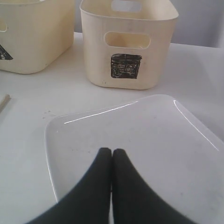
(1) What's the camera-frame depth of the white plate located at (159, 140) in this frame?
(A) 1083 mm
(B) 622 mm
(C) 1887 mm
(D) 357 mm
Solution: (D)
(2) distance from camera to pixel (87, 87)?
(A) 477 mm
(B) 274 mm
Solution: (A)
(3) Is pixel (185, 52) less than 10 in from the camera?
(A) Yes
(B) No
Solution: (B)
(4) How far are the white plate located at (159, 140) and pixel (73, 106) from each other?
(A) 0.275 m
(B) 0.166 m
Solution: (B)
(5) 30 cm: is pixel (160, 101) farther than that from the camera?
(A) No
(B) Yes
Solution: (B)
